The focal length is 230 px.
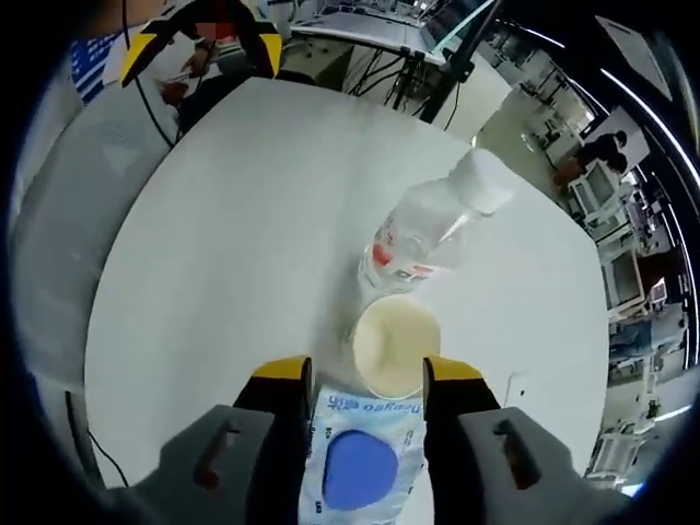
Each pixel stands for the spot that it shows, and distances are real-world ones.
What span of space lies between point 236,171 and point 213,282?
0.481ft

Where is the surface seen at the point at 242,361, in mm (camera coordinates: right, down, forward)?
(-112, 99, 177)

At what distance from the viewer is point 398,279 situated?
0.168 meters

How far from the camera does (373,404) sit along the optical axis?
0.581ft

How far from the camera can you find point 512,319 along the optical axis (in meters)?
0.280

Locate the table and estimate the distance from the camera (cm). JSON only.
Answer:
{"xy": [219, 219], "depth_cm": 22.2}

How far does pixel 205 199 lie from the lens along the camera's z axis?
225 mm

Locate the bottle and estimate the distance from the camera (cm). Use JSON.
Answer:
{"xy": [427, 235], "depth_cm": 12.7}

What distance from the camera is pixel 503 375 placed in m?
0.241

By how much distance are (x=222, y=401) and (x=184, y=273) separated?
0.135 metres

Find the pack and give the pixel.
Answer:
[361,465]

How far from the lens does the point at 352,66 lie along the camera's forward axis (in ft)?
4.441

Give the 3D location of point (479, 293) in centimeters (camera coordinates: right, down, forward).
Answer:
(15.6, 5.2, 27.9)

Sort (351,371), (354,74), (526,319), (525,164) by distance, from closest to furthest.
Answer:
1. (351,371)
2. (526,319)
3. (354,74)
4. (525,164)

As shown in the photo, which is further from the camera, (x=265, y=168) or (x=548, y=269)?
(x=548, y=269)

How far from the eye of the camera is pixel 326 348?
0.205 metres

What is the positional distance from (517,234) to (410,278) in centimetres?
32.3

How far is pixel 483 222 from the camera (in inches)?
13.22

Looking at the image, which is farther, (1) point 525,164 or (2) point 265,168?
(1) point 525,164

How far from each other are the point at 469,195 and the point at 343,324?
16.9cm

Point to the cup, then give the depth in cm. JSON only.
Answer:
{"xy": [396, 345], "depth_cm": 14.8}
